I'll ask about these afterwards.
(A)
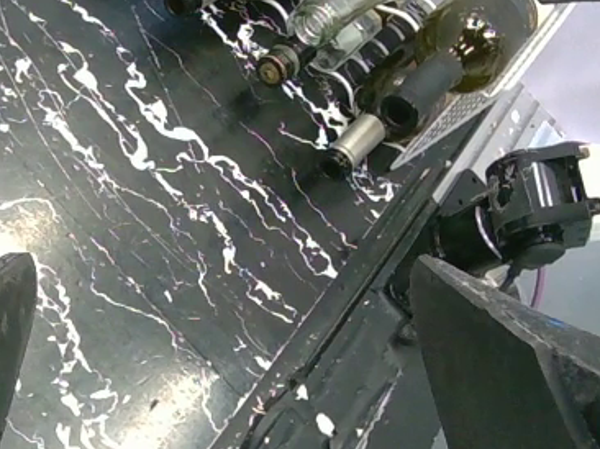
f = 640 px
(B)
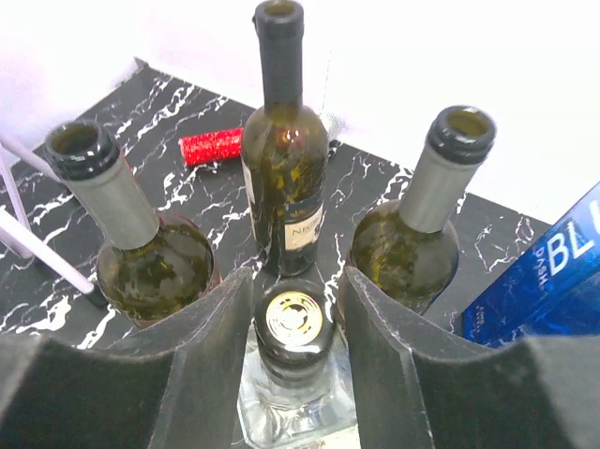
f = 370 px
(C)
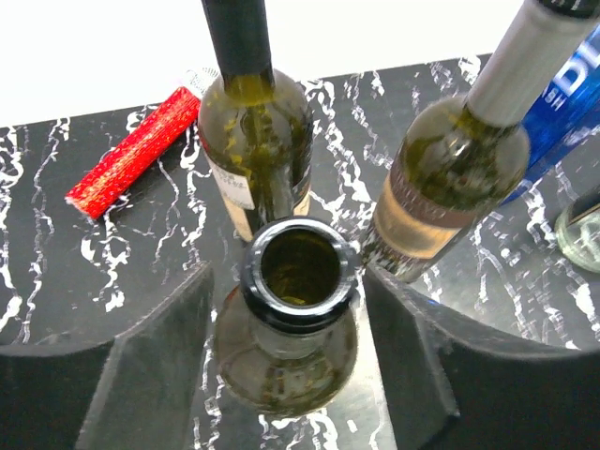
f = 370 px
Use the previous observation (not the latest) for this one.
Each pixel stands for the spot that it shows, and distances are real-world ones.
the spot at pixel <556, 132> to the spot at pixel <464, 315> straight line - 235 millimetres
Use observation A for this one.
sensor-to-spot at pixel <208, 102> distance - 539 millimetres
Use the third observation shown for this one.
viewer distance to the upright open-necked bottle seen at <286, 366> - 157 millimetres
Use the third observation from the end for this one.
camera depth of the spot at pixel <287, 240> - 533 millimetres
